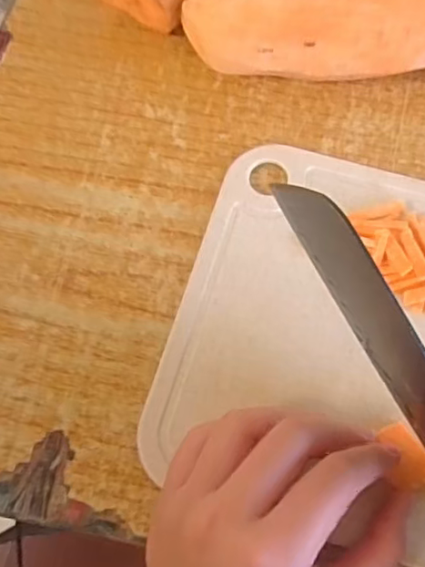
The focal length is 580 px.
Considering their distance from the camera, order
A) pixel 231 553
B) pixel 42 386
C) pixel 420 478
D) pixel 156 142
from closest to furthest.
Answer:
1. pixel 231 553
2. pixel 420 478
3. pixel 42 386
4. pixel 156 142

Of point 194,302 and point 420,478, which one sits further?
point 194,302

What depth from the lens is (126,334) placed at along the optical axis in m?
0.28

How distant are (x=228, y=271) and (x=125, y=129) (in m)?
0.10

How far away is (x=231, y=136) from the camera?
0.30 meters

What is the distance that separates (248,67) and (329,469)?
0.20m

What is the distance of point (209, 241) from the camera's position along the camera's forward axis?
0.28 meters

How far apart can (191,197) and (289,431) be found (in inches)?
5.21

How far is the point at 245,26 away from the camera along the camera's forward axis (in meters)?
0.28

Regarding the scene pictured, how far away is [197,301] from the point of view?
274mm

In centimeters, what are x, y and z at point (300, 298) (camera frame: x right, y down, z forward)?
(4.3, 0.7, 27.3)

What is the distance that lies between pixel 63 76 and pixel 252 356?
17.9 centimetres

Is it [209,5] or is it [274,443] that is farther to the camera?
[209,5]

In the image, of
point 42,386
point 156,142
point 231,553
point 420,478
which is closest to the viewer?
point 231,553

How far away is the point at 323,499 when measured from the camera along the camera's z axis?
20.4 cm

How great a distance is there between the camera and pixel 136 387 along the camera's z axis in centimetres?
26.7

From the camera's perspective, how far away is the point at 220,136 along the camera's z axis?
30.3 centimetres

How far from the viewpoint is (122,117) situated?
1.010 feet

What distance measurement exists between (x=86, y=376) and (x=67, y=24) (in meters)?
0.19

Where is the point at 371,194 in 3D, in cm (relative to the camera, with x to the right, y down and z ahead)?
(8.0, -4.4, 28.2)

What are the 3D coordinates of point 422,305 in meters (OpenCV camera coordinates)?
(0.099, 0.010, 0.263)

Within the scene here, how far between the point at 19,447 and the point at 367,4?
10.05 inches

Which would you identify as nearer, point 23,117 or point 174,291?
point 174,291
